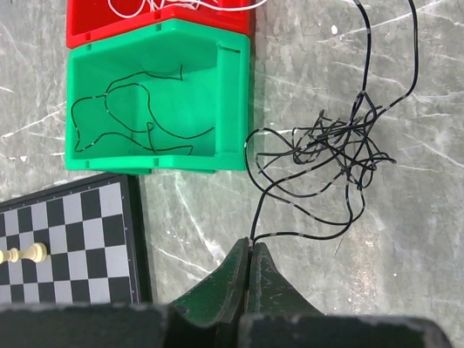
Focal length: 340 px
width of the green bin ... 12.1 cm
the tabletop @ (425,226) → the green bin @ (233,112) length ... 18.5 cm
